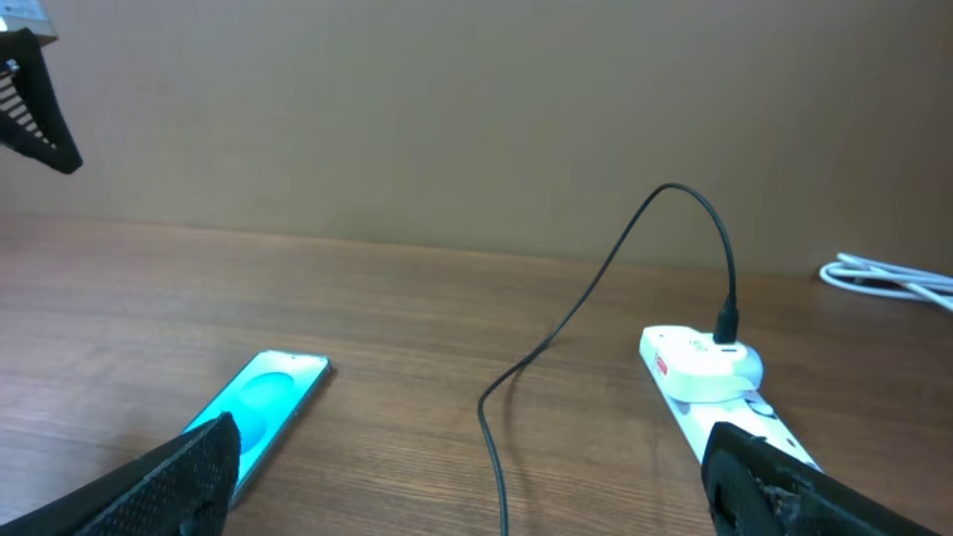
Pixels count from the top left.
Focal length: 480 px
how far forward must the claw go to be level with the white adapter Around 20.1 cm
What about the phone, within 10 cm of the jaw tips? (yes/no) No
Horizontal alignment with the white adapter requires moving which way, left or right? Right
